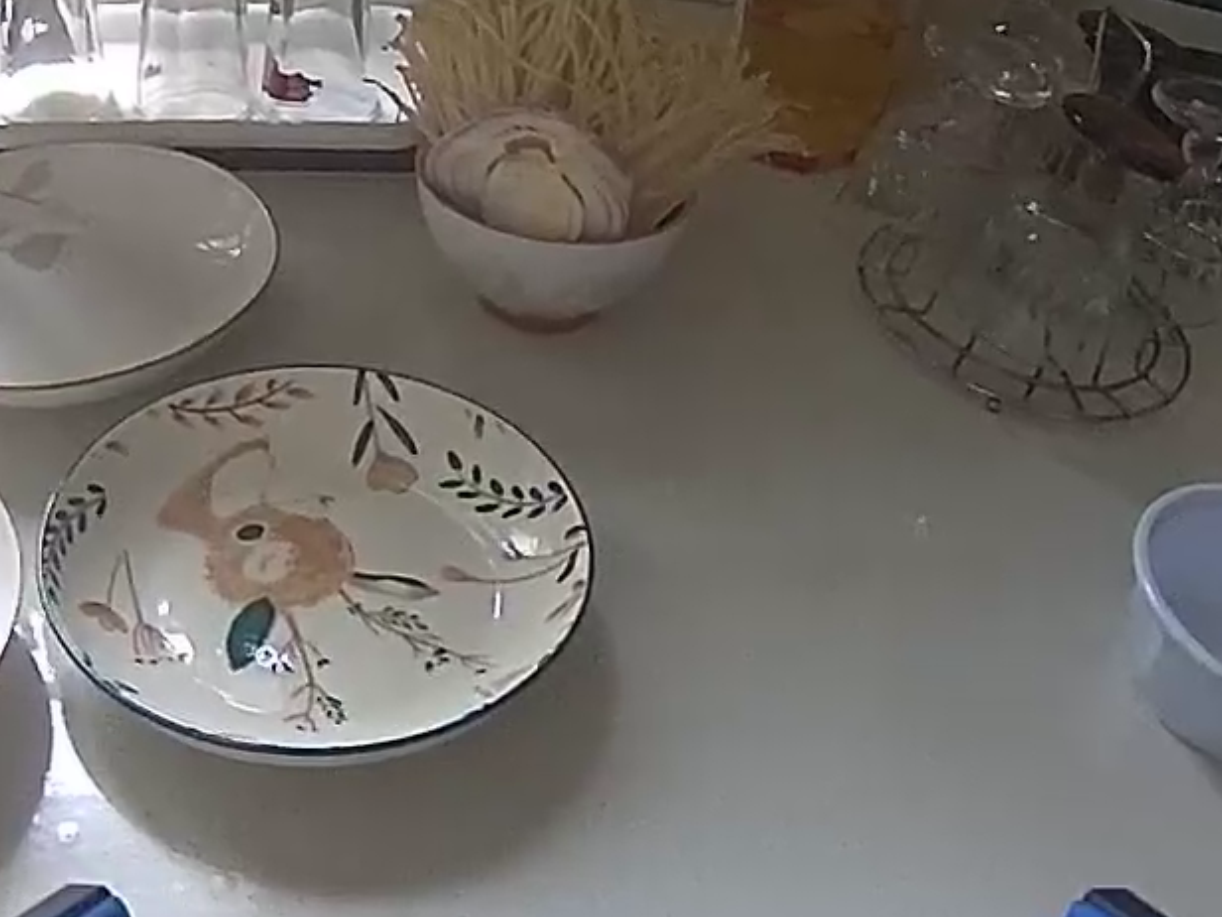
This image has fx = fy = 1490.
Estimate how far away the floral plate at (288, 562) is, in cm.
50.3
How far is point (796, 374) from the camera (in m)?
0.642
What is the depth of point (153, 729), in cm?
45.9
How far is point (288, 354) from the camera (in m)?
0.605
